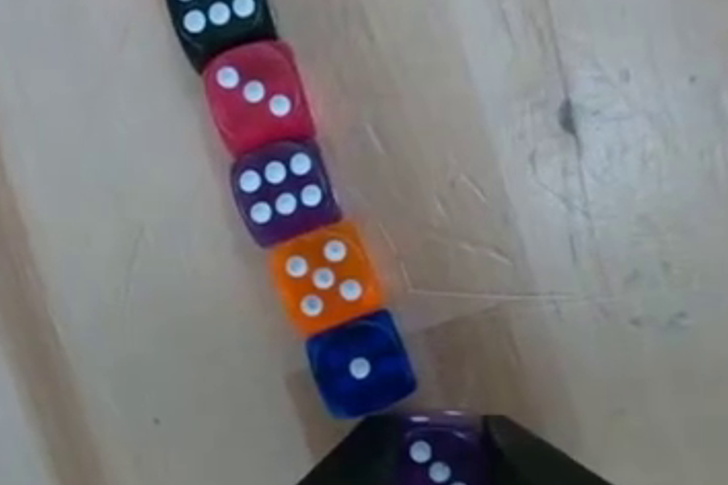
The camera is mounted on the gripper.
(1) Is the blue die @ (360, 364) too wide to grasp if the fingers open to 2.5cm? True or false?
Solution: false
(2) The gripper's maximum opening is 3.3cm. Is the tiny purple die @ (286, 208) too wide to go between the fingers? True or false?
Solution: false
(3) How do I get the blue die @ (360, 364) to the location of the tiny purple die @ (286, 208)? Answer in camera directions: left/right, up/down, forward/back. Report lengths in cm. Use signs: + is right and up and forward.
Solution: [-1.1, +2.2, -0.2]
